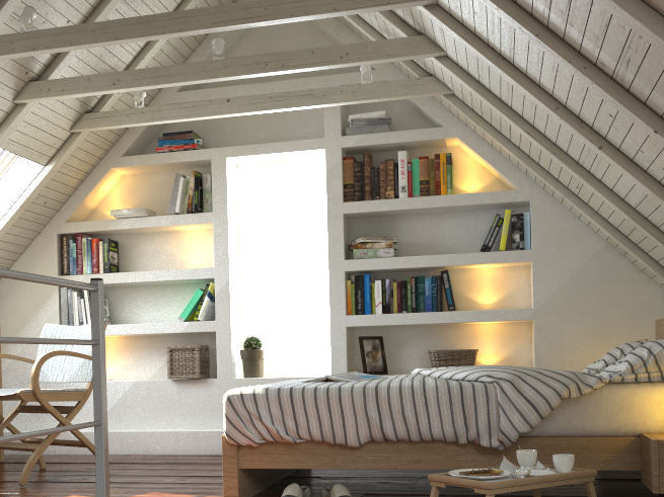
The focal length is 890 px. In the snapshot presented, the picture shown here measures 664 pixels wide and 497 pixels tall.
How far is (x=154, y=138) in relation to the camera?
5724mm

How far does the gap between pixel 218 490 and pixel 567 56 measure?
7.11 feet

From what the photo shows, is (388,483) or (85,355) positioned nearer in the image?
(388,483)

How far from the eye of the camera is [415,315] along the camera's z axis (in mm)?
5101

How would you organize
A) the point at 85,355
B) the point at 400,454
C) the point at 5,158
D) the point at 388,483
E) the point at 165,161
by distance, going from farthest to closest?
the point at 165,161, the point at 5,158, the point at 85,355, the point at 388,483, the point at 400,454

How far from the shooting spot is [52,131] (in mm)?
4910

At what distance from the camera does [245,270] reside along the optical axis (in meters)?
5.52

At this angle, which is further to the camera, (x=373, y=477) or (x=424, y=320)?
(x=424, y=320)

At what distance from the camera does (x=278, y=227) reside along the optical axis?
5683 mm

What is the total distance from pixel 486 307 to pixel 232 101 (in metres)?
1.84

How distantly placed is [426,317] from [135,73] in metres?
2.05

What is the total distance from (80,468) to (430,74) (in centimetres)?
275

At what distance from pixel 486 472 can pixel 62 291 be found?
3.58m

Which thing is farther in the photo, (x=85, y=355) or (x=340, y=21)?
(x=340, y=21)

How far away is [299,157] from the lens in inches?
216

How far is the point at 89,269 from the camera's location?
5.52 m

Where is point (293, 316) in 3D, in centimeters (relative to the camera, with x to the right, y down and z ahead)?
(-24, 43, 560)

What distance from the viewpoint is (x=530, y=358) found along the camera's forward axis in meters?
5.15

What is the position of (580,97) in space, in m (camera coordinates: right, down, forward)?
(0.83, -0.50, 3.18)

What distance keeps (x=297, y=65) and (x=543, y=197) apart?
1659 mm

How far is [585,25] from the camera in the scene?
261cm

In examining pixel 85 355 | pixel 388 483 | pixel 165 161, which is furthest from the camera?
pixel 165 161

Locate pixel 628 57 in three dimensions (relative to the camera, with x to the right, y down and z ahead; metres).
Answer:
(0.79, -0.51, 2.56)
